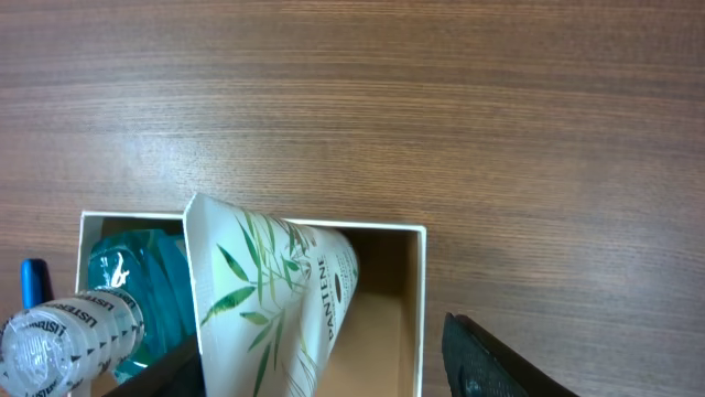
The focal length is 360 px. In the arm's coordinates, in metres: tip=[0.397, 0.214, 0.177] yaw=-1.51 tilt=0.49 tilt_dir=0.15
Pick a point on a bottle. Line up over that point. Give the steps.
Bottle: at (138, 264)
Spot straight below the gripper: (361, 256)
Offset right in the picture ≈ -0.096 m
Offset up in the picture ≈ 0.009 m (measured in the arm's xy plane; from this camera angle, the point appears below the landing spot)
Picture right, in the arm's axes = (cos(yaw), sin(yaw)) = (cos(-1.51), sin(-1.51)) = (0.061, -0.998)
Picture up, in the arm's axes = (-sin(yaw), cos(yaw)) = (0.998, 0.061)
Move = offset right · picture right + offset up · picture up = -0.096 · (0.061, -0.998) + 0.009 · (0.998, 0.061) = (0.003, 0.096) m
Target = tip + move = (0.397, 0.214) + (0.003, 0.096) = (0.400, 0.310) m
Distance to move = √(0.003² + 0.096²) = 0.096 m
Lined up before the move (within 0.02 m)? 0.096 ≥ 0.02, so no
